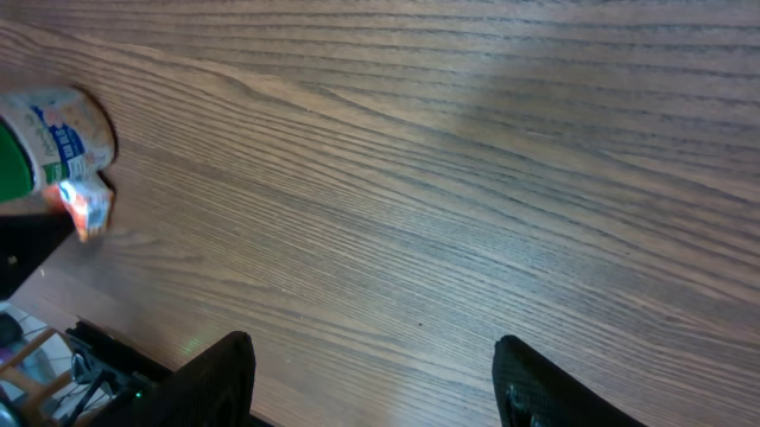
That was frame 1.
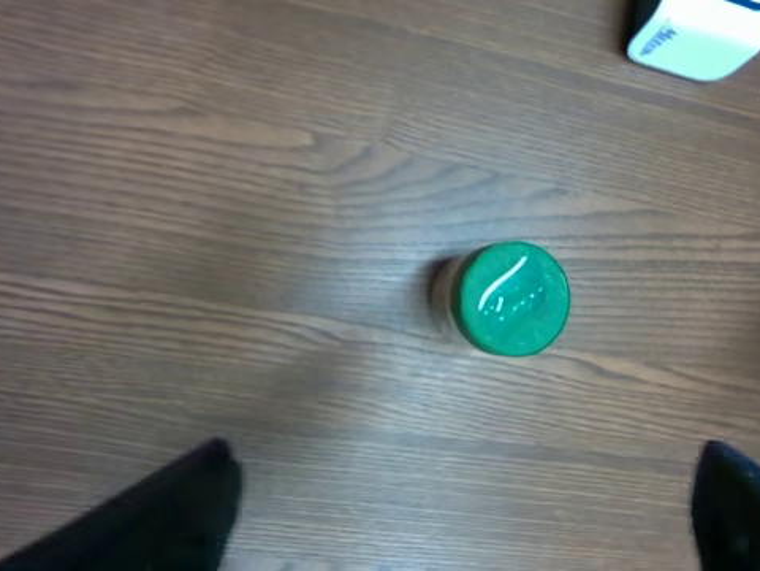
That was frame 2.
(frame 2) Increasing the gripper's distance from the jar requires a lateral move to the left.
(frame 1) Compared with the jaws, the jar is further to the left in the image.
